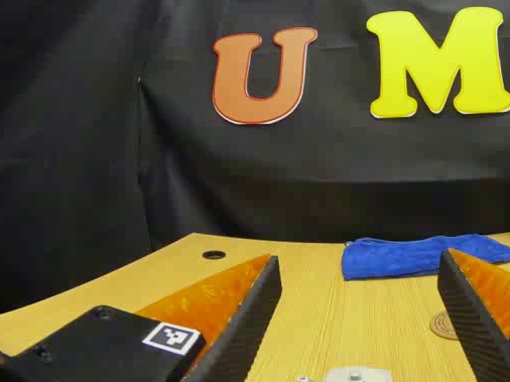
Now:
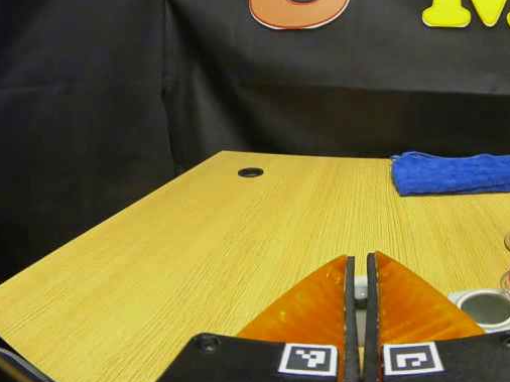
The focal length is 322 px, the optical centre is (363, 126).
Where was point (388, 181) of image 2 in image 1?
[337, 266]
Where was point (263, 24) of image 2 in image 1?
[226, 119]
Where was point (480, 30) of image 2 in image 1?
[427, 118]
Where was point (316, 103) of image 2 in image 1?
[275, 192]
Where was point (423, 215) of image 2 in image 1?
[361, 298]
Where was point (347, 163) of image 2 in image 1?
[304, 248]
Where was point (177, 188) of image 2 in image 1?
[147, 267]
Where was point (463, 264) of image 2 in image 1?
[382, 343]
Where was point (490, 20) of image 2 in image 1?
[437, 107]
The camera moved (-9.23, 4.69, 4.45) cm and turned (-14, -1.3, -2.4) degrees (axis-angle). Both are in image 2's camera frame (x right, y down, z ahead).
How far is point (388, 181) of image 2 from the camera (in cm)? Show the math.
Same point in image 1: (337, 266)
Lens distortion: too large to triangulate
Estimated depth ≈ 58.4 cm
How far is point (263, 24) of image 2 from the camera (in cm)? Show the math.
Same point in image 1: (226, 119)
Lens distortion: too large to triangulate
Estimated depth ≈ 72.3 cm
